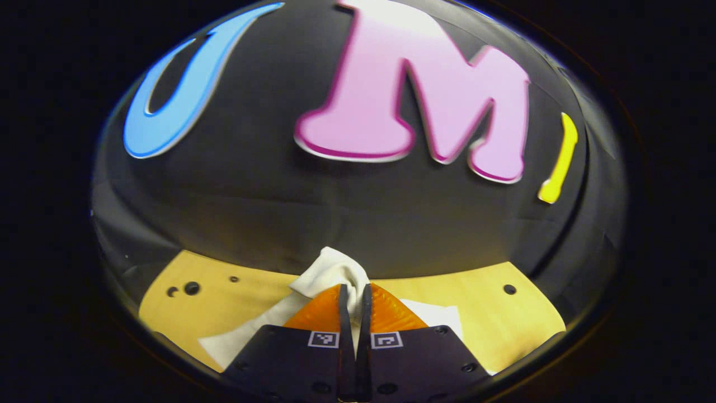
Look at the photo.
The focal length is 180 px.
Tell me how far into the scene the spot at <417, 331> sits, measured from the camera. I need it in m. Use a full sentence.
The depth of the spot at <417, 331> is 0.062 metres.
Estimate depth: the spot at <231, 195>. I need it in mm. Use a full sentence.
The depth of the spot at <231, 195> is 202 millimetres.
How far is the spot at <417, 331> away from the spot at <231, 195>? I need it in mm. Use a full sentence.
The distance separating the spot at <417, 331> and the spot at <231, 195> is roughly 260 millimetres.
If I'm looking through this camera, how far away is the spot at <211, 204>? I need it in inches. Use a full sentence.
The spot at <211, 204> lies at roughly 8.1 inches from the camera.
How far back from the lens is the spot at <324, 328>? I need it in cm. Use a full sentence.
The camera is separated from the spot at <324, 328> by 6.9 centimetres.
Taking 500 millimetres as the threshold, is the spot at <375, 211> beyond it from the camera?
No
